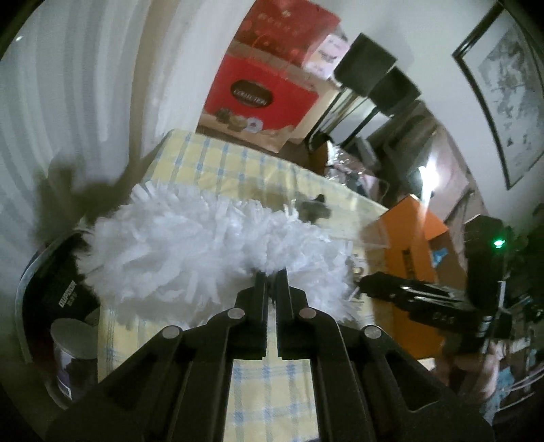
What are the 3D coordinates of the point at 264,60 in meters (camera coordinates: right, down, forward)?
(-0.018, -0.430, 0.451)

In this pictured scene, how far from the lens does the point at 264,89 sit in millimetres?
466

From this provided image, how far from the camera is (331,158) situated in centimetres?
70.0

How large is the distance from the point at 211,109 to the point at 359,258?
51.5cm

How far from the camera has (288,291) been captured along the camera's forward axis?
100 millimetres

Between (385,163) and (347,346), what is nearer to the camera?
(347,346)

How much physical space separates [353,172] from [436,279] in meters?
0.597

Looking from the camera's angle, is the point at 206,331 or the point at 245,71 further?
the point at 245,71

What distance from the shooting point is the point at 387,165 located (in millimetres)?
896

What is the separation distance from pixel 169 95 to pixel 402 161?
3.412 ft

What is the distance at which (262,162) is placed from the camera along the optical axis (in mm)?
311

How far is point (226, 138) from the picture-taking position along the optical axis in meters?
0.577

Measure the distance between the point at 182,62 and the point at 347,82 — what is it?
0.647m

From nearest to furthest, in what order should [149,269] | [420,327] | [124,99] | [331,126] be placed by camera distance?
[149,269], [124,99], [420,327], [331,126]

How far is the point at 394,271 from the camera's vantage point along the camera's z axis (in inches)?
12.61

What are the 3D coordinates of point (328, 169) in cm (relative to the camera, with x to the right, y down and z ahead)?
(18.0, -15.7, 62.6)

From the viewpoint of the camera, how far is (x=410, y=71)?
69.1cm

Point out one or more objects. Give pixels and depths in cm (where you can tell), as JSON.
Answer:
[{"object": "jar", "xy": [71, 350]}, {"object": "yellow checked cloth", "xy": [258, 384], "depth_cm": 15.3}, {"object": "white fluffy duster", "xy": [210, 245]}]
